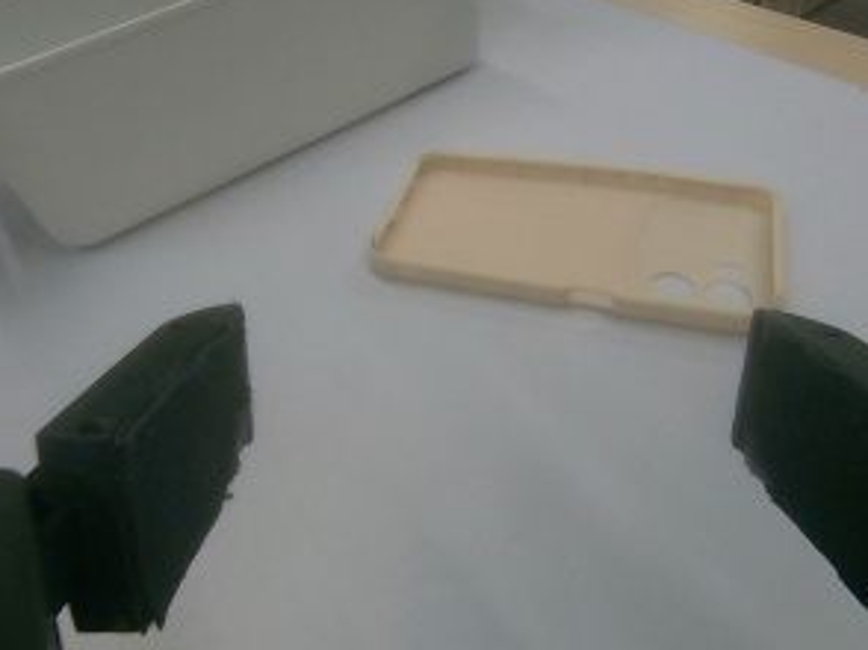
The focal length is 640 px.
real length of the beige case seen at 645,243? ~16.9cm
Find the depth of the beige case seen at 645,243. ~27.7cm
